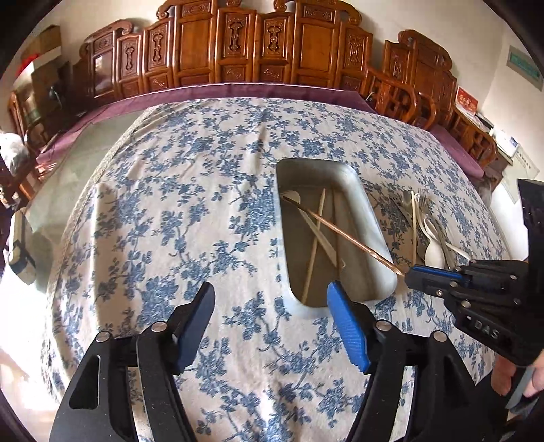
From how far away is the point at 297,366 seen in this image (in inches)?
7.00

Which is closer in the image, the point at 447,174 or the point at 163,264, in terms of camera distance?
the point at 163,264

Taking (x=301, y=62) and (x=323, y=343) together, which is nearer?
(x=323, y=343)

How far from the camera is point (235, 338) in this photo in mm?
193

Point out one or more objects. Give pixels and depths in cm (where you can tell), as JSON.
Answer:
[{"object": "grey metal tray", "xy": [373, 217], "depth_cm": 24.0}, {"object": "brown chopstick", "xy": [338, 231]}]

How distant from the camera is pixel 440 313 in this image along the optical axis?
0.212 meters

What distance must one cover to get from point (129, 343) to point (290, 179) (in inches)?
11.21

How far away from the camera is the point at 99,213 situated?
0.851 ft

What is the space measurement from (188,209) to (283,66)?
3.669 ft

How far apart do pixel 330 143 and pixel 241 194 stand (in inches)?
9.63

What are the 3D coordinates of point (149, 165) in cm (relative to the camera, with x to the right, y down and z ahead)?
(-23.7, -11.0, 34.9)

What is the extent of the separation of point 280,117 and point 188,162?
268 mm

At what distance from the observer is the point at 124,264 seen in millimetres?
228

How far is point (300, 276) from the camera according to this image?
0.240 m

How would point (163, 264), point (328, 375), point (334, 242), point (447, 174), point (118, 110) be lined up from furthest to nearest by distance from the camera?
point (118, 110) → point (447, 174) → point (334, 242) → point (163, 264) → point (328, 375)

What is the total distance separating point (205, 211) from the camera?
291 mm

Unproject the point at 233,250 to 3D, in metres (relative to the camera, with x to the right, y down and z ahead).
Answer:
(-0.048, 0.037, 0.257)

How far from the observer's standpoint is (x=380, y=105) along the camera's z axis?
870mm
